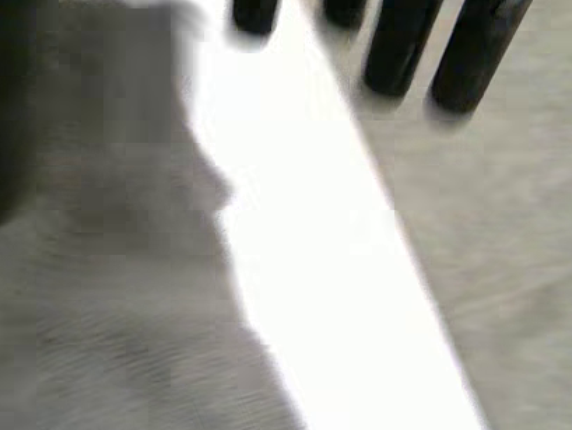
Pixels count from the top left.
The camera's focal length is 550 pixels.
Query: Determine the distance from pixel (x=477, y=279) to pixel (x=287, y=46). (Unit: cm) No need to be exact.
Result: 35 centimeters
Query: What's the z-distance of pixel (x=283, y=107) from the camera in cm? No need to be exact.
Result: 56 centimeters
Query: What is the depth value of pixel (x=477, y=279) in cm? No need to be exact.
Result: 63 centimeters
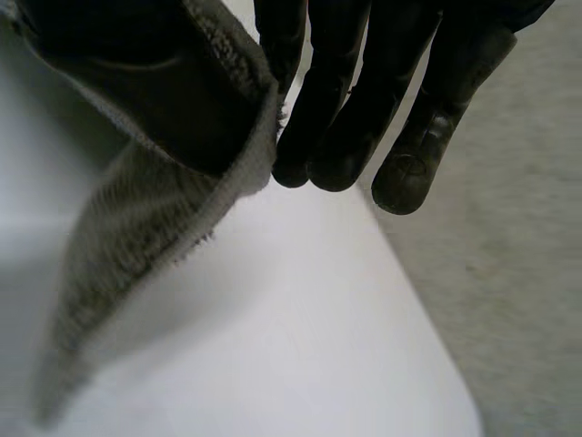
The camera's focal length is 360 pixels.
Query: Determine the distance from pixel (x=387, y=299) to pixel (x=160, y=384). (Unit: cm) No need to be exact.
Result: 40 centimeters
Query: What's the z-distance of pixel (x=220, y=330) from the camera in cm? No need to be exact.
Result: 26 centimeters
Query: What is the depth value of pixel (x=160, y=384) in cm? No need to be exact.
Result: 21 centimeters
